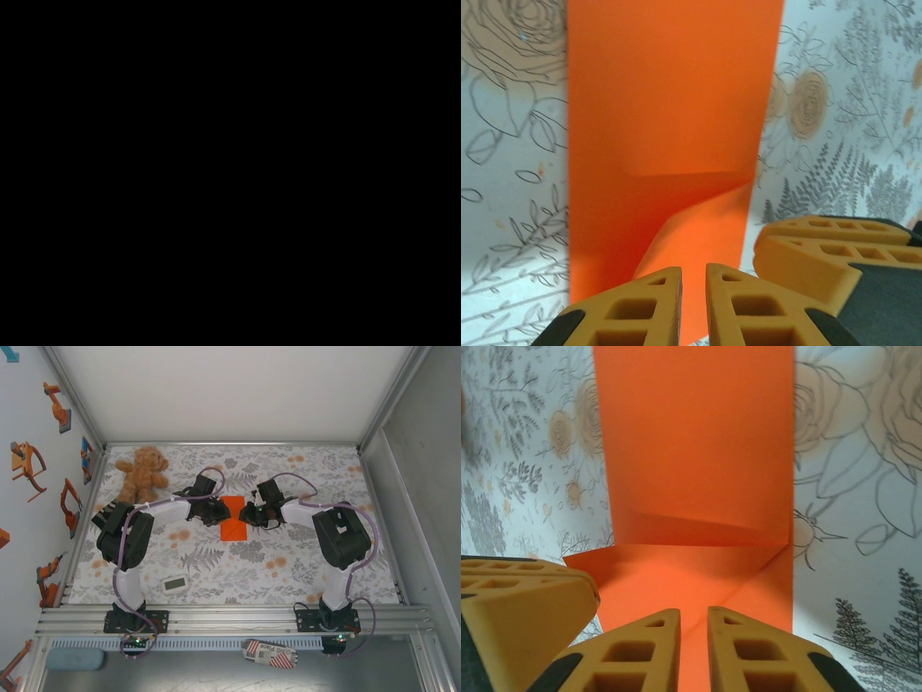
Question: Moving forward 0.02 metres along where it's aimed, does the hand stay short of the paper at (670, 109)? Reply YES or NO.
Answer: YES

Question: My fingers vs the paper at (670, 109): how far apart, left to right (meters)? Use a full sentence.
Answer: With respect to the gripper tips, the lateral displacement of the paper at (670, 109) is 0.010 metres left.

